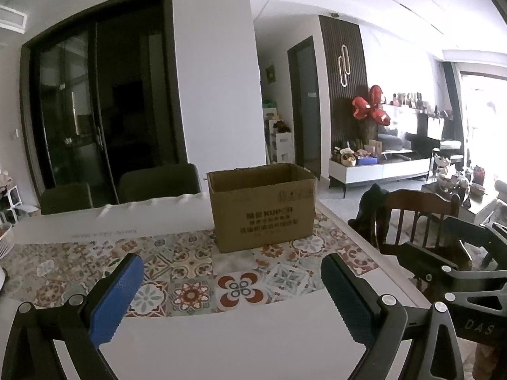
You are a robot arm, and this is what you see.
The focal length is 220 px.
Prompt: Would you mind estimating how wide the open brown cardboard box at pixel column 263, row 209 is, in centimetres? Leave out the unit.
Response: 22.8

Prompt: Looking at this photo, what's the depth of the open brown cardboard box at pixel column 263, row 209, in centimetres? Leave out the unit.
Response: 44.8

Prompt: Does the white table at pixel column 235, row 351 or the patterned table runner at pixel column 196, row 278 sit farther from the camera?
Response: patterned table runner

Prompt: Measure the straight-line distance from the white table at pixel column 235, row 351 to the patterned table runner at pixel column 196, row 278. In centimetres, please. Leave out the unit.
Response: 18.5

